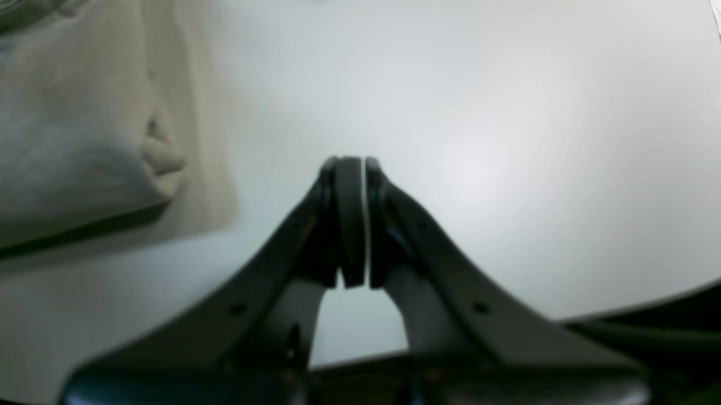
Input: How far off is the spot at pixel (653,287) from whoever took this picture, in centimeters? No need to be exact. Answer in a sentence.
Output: The depth of the spot at pixel (653,287) is 21 cm.
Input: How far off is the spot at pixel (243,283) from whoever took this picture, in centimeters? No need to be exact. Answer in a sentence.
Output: The depth of the spot at pixel (243,283) is 6 cm.
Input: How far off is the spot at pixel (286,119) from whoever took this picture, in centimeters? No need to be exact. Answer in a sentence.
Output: The depth of the spot at pixel (286,119) is 21 cm.
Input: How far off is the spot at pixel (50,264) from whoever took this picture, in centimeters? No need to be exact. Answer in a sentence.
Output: The depth of the spot at pixel (50,264) is 17 cm.
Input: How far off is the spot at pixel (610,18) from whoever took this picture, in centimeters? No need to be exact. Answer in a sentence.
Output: The depth of the spot at pixel (610,18) is 27 cm.
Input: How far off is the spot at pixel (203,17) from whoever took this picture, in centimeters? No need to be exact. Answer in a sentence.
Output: The depth of the spot at pixel (203,17) is 22 cm.
